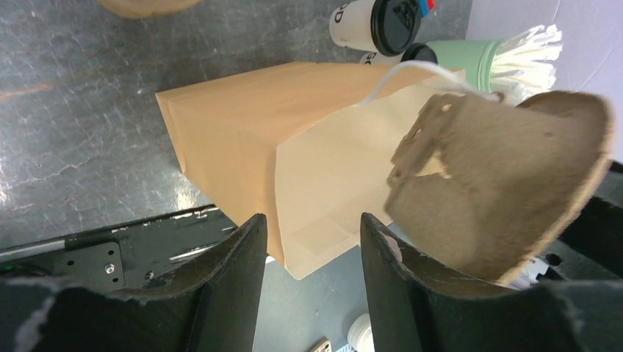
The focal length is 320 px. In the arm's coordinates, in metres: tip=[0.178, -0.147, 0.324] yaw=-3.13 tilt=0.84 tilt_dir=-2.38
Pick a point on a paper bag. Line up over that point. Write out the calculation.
Paper bag: pixel (234, 132)
Spot straight below the gripper: (147, 123)
Offset right in the image ~ 0.015 m
Offset up in the image ~ 0.020 m (as if seen from straight overhead; perspective puts the point's pixel below the landing spot)
Image right, in the arm's axes = (cos(yaw), sin(yaw)) = (cos(-3.13), sin(-3.13)) = (-1.000, -0.012)
Image up, in the arm's axes = (-sin(yaw), cos(yaw)) = (0.012, -1.000)
Move = offset right * image right + offset up * image up = 0.015 * (-1.000, -0.012) + 0.020 * (0.012, -1.000) = (-0.015, -0.020) m
Goal = tip + move = (0.178, -0.147) + (-0.015, -0.020) = (0.163, -0.167) m
Length of the move = sqrt((-0.015)**2 + (-0.020)**2) = 0.025 m
Lined up before moving (within 0.02 m)? 0.025 >= 0.02, so no
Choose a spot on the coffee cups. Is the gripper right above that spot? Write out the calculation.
Coffee cups: pixel (375, 26)
Spot straight below the gripper: (147, 123)
Offset right in the image ~ 0.274 m
Offset up in the image ~ 0.113 m
Image right, in the arm's axes = (cos(yaw), sin(yaw)) = (cos(-3.13), sin(-3.13)) = (-1.000, -0.012)
Image up, in the arm's axes = (-sin(yaw), cos(yaw)) = (0.012, -1.000)
Move = offset right * image right + offset up * image up = 0.274 * (-1.000, -0.012) + 0.113 * (0.012, -1.000) = (-0.273, -0.116) m
Goal = tip + move = (0.178, -0.147) + (-0.273, -0.116) = (-0.095, -0.263) m
Length of the move = sqrt((-0.273)**2 + (-0.116)**2) = 0.297 m
Lined up (within 0.02 m)? 0.297 >= 0.02, so no
